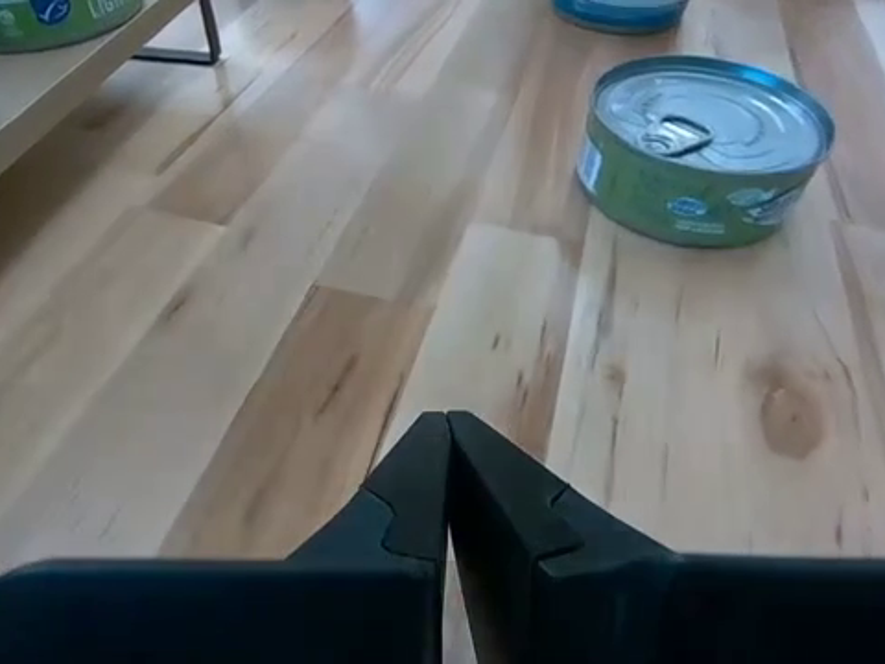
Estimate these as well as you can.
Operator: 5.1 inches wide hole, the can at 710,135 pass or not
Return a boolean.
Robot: true
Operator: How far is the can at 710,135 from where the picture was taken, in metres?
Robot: approx. 0.207 metres
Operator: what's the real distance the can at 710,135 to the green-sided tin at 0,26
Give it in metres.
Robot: approx. 0.262 metres
